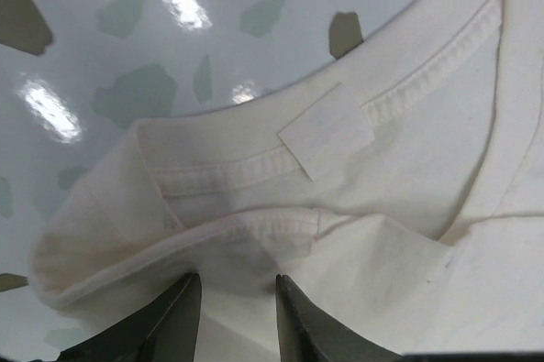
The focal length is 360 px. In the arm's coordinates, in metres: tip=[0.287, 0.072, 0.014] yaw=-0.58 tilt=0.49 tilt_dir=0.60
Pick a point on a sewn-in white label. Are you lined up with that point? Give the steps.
Sewn-in white label: pixel (333, 128)
Where the gripper would land: (235, 276)
Error right in the image ≈ 0.039 m
Error up in the image ≈ 0.060 m
Image right, in the arm's axes = (cos(yaw), sin(yaw)) = (cos(-0.58), sin(-0.58)) = (0.836, -0.548)
Image up, in the arm's axes = (-sin(yaw), cos(yaw)) = (0.548, 0.836)
Move = error right × image right + error up × image up = 0.039 × (0.836, -0.548) + 0.060 × (0.548, 0.836) = (0.065, 0.029) m
Goal = tip + move = (0.287, 0.072) + (0.065, 0.029) = (0.352, 0.101) m
Length of the move = √(0.065² + 0.029²) = 0.071 m
Lined up (within 0.02 m)? 0.071 ≥ 0.02, so no
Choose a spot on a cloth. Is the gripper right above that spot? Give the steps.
Cloth: pixel (414, 242)
Where the gripper would land: (235, 276)
Error right in the image ≈ 0.085 m
Error up in the image ≈ 0.008 m
Image right, in the arm's axes = (cos(yaw), sin(yaw)) = (cos(-0.58), sin(-0.58)) = (0.836, -0.548)
Image up, in the arm's axes = (-sin(yaw), cos(yaw)) = (0.548, 0.836)
Move = error right × image right + error up × image up = 0.085 × (0.836, -0.548) + 0.008 × (0.548, 0.836) = (0.075, -0.040) m
Goal = tip + move = (0.287, 0.072) + (0.075, -0.040) = (0.362, 0.032) m
Length of the move = √(0.075² + (-0.040)²) = 0.085 m
Lined up (within 0.02 m)? 0.085 ≥ 0.02, so no
